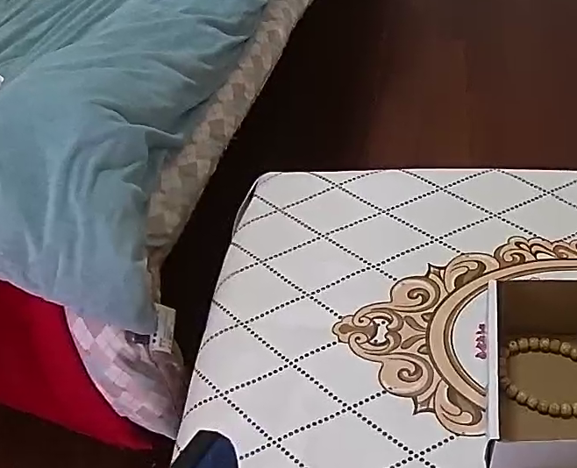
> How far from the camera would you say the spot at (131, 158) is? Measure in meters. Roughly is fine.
0.53 meters
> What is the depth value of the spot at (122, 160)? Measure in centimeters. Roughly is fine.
52 centimeters
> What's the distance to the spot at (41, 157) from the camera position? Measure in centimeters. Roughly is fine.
48 centimeters
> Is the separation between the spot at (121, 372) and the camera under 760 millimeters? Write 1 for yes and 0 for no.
1
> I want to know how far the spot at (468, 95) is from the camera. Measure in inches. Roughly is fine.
54 inches
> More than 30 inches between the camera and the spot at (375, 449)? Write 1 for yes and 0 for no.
0
